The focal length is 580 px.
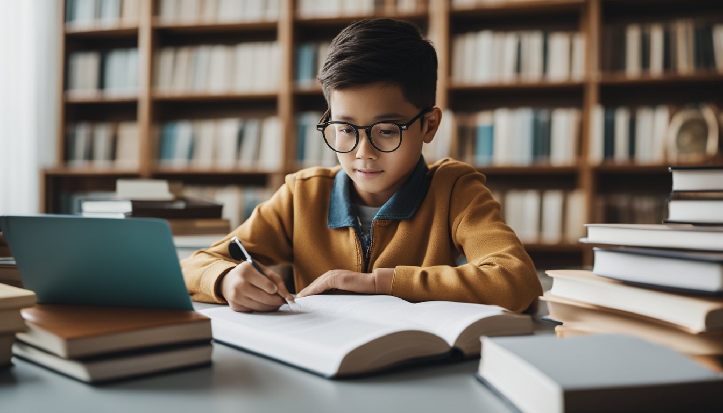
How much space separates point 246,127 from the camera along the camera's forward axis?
117 inches

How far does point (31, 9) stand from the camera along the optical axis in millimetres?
3119

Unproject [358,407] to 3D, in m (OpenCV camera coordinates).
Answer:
(0.00, 0.15, 0.44)

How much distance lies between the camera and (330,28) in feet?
9.95

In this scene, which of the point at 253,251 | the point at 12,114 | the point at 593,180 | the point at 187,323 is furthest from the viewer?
the point at 12,114

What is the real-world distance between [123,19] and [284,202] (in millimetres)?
2347

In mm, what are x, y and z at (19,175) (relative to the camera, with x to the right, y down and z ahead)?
(-1811, -166, 3088)

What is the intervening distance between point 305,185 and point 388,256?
0.26 meters

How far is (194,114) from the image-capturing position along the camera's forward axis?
330 cm

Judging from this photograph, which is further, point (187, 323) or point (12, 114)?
point (12, 114)

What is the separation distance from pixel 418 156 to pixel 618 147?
5.54 ft

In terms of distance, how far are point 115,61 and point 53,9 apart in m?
0.46

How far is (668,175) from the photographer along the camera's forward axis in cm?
271

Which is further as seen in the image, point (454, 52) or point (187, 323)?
point (454, 52)

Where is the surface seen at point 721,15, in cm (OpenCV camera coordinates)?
(163, -86, 265)

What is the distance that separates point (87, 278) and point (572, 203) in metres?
2.36

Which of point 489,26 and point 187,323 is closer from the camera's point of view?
point 187,323

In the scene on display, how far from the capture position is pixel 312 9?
2850mm

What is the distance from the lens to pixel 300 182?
1299 millimetres

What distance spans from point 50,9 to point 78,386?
331 cm

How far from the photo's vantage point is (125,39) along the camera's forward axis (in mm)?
3398

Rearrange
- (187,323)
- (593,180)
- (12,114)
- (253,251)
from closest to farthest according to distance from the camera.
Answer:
(187,323)
(253,251)
(593,180)
(12,114)

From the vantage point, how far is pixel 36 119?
10.4 ft
